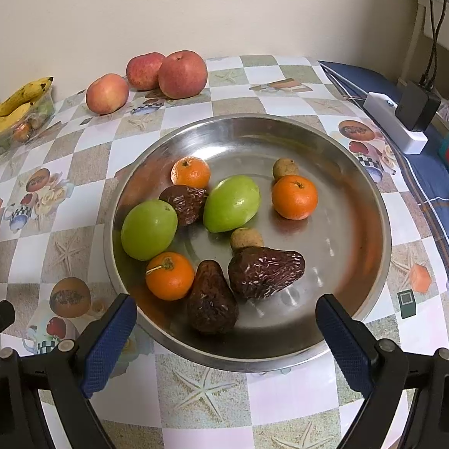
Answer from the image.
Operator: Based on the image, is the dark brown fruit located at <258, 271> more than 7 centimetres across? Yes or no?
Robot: No.
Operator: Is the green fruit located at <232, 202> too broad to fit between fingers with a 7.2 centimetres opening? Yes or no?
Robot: No.
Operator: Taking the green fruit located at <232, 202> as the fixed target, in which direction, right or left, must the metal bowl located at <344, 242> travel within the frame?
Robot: Left.
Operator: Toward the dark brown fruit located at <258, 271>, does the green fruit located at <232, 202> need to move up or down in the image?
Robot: Down.
